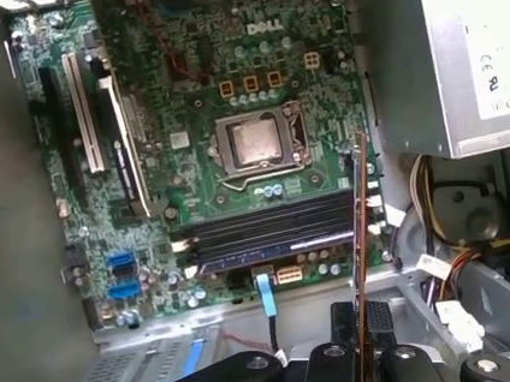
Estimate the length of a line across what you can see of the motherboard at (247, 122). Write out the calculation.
True size ≈ 24.6 cm
Opposite edges: (46, 168), (363, 97)
Size in the image = √((363 − 46)² + (168 − 97)²) = 325 px
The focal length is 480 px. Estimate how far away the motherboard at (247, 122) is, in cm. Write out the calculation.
Depth = focal length × true size ÷ size in the image = 480 × 24.6 ÷ 325 = 36.3 cm
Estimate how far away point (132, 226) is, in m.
0.36
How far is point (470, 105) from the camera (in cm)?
23.4
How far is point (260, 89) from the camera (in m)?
0.36
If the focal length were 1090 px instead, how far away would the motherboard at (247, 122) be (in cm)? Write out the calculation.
Depth = focal length × true size ÷ size in the image = 1090 × 24.6 ÷ 325 = 82.5 cm
